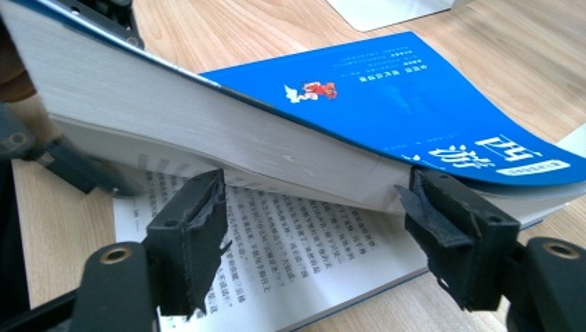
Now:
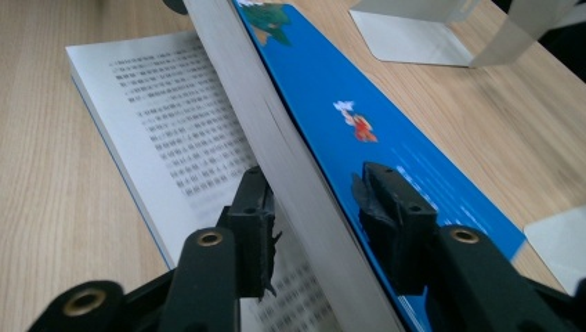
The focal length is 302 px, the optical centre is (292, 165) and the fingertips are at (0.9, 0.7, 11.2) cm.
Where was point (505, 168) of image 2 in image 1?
[513, 99]
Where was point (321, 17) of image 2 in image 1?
[294, 7]
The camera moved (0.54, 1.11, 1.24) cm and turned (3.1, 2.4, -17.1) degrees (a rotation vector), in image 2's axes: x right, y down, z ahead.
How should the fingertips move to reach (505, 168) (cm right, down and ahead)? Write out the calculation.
Same point in image 1: (513, 99)
Lens distortion: small
With the camera's turn undone = (513, 99) rotated by (-3.1, -2.4, 17.1) degrees = (500, 181)
Disparity in y = 181 − 168 = 13 px
Pixels from centre = 181 − 165 = 16 px
Depth = (focal length × move down − pixels from centre × move ahead) ÷ disparity = (302 × 1.11 − 16 × 1.24) ÷ 13 = (335.22 − 19.84) ÷ 13 = 315.38 ÷ 13 = 24.3 cm
Right of the camera ≈ 17.4 cm
Down from the camera ≈ 0.2 cm
Offset = (right, down, depth) − fingertips = (17.4, 0.2, 24.3) − (0.9, 0.7, 11.2) = (16.5, -0.5, 13.1) cm
Between the fingers? no
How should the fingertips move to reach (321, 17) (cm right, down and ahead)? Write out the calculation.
Same point in image 1: (294, 7)
Lens distortion: small
With the camera's turn undone = (294, 7) rotated by (-3.1, -2.4, 17.1) degrees = (324, 33)
Disparity in y = 33 − 17 = 16 px
Pixels from centre = 33 − 165 = -132 px
Depth = (focal length × move down − pixels from centre × move ahead) ÷ disparity = (302 × 1.11 − (-132) × 1.24) ÷ 16 = (335.22 − (-163.68)) ÷ 16 = 498.9 ÷ 16 = 31.2 cm
Right of the camera ≈ 3.0 cm
Down from the camera ≈ -15.5 cm
Offset = (right, down, depth) − fingertips = (3.0, -15.5, 31.2) − (0.9, 0.7, 11.2) = (2.1, -16.2, 20.0) cm
Between the fingers? no
